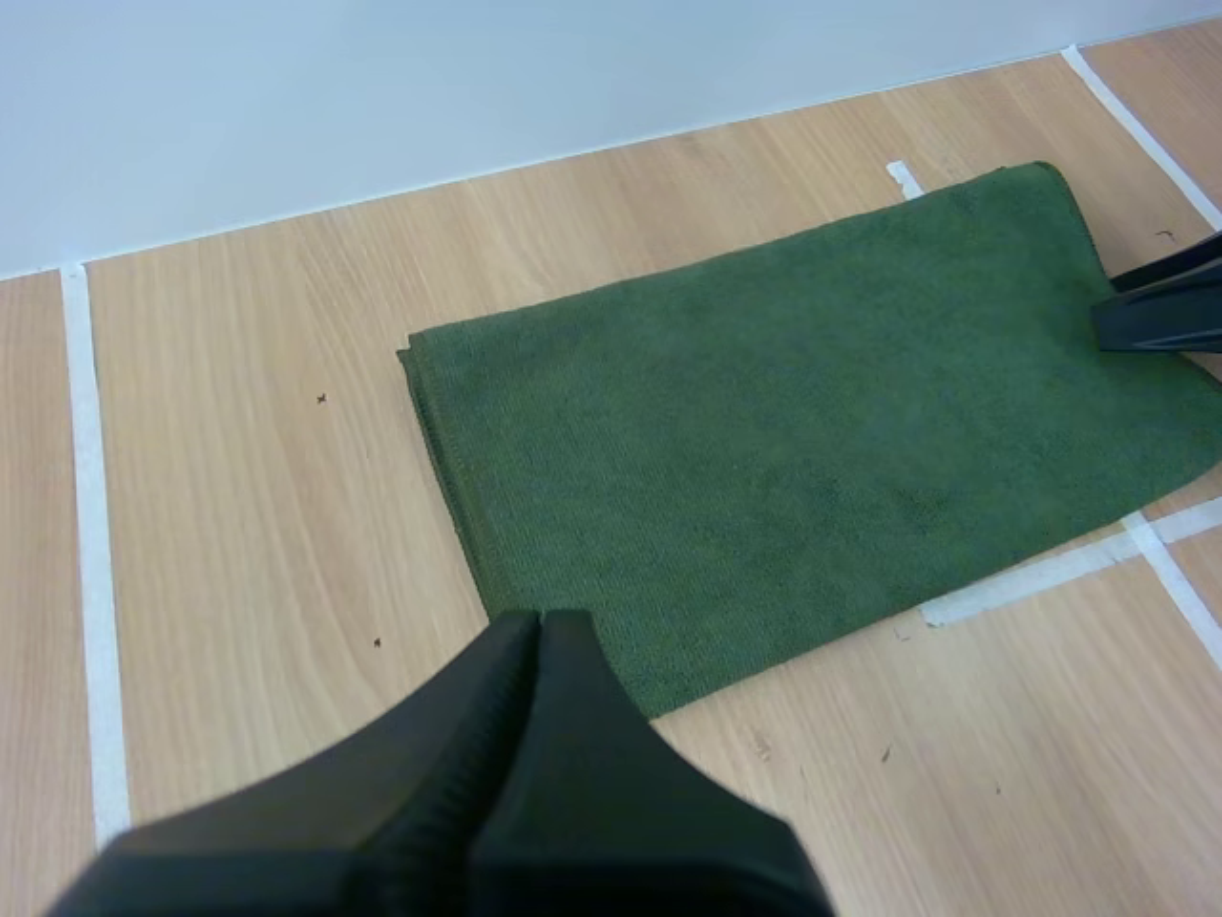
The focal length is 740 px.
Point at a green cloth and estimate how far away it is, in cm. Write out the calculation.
Position in the image: (749, 453)
Edge pixels: (464, 548), (1092, 339)
Apparent span = √((1092 - 464)² + (548 - 339)²) = 662 px
True span ≈ 32.4 cm
Distance = focal length × true span / apparent span = 740 × 32.4 / 662 = 36.2 cm
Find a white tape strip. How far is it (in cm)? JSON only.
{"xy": [107, 755], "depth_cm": 27.9}
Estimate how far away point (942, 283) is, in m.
0.381
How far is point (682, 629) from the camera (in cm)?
30.3
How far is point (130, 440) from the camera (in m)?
0.335
